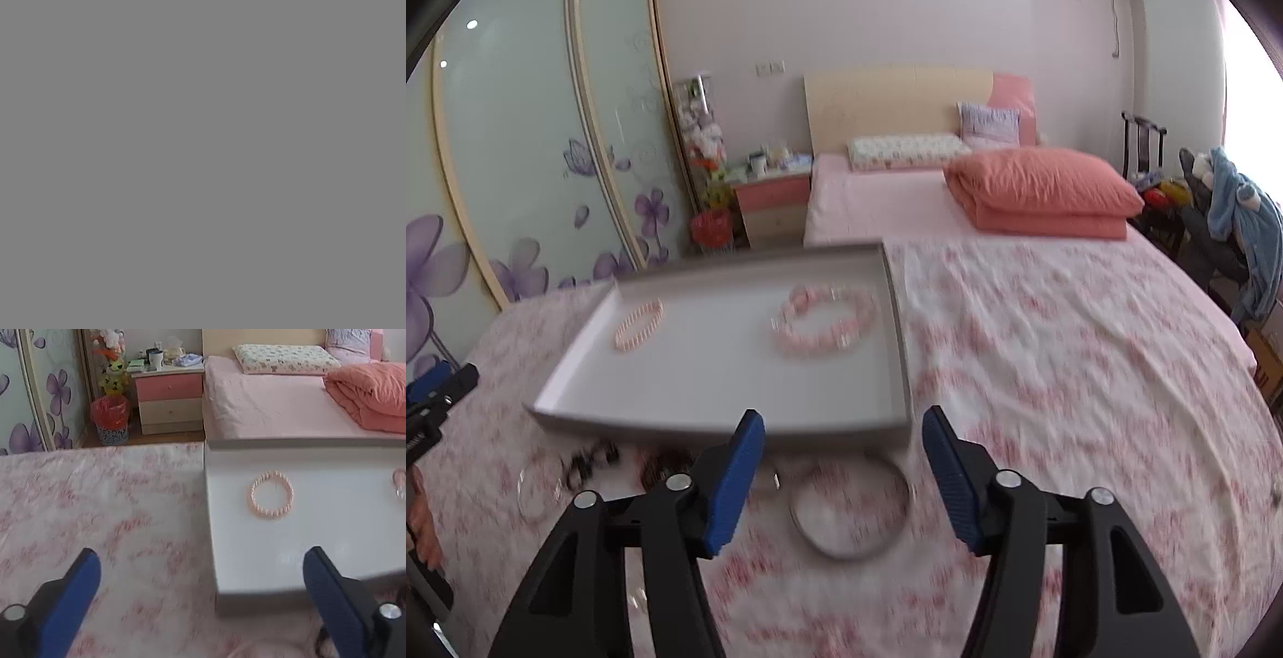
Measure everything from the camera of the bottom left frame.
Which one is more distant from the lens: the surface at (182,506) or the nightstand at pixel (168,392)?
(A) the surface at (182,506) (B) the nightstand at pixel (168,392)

(B) the nightstand at pixel (168,392)

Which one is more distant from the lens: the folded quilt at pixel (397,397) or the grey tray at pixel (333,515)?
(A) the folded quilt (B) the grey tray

(A) the folded quilt

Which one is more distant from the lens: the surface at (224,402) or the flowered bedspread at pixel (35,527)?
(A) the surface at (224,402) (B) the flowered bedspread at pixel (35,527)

(A) the surface at (224,402)

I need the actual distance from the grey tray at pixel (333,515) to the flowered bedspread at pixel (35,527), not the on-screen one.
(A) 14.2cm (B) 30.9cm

(B) 30.9cm

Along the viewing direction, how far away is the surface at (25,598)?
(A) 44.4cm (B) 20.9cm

(B) 20.9cm

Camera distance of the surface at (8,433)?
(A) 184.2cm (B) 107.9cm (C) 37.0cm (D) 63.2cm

(B) 107.9cm

